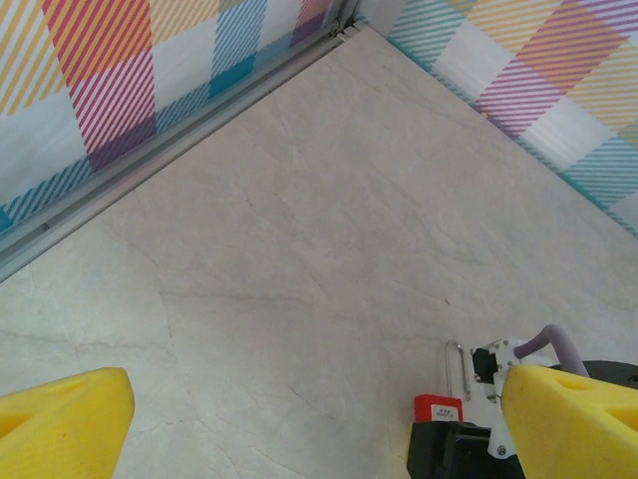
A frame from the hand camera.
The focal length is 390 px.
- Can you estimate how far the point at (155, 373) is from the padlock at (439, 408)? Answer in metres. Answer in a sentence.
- In the real scene, the padlock at (439, 408) and the point at (155, 373) are separated by 0.242 metres, point to point.
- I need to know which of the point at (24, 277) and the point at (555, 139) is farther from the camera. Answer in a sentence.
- Comparing how far the point at (24, 277) and the point at (555, 139) are from the camera, the farther is the point at (555, 139).
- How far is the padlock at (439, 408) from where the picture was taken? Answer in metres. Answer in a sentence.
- In this image, the depth of the padlock at (439, 408) is roughly 0.342 metres.
